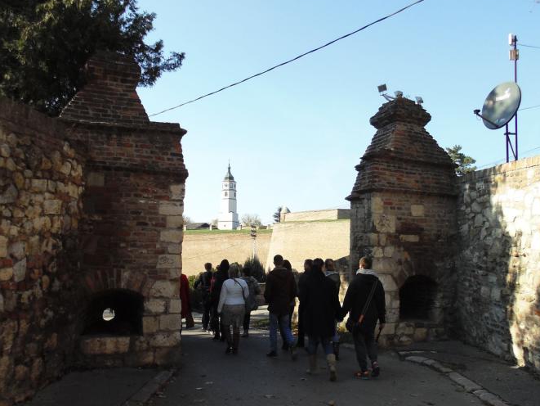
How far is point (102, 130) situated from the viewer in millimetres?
7451

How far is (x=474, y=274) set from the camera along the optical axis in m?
9.50

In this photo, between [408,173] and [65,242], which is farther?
[408,173]

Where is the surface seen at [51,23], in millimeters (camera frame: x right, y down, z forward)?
(-4491, -3686, 10287)

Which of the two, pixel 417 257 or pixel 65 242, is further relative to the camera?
pixel 417 257

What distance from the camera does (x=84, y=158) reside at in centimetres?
716

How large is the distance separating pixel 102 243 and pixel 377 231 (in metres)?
4.93

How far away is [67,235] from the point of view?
6630 millimetres

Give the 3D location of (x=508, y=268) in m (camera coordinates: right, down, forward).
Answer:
(4.01, 1.11, 8.42)

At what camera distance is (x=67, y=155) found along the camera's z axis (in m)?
6.61

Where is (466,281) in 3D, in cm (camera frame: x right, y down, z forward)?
(383, 153, 975)

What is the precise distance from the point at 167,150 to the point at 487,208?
19.1 ft

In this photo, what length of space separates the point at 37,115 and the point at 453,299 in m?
8.21

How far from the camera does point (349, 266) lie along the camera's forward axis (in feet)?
33.9

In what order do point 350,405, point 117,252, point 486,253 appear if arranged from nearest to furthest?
1. point 350,405
2. point 117,252
3. point 486,253

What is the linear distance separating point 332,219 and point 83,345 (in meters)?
32.1

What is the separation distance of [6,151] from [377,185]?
643 cm

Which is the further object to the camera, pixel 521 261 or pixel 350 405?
pixel 521 261

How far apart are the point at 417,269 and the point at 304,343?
266 centimetres

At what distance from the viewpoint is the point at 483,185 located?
940 cm

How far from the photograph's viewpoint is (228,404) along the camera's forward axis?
588 cm

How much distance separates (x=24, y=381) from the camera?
5.48 m

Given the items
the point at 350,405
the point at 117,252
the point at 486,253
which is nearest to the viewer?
the point at 350,405
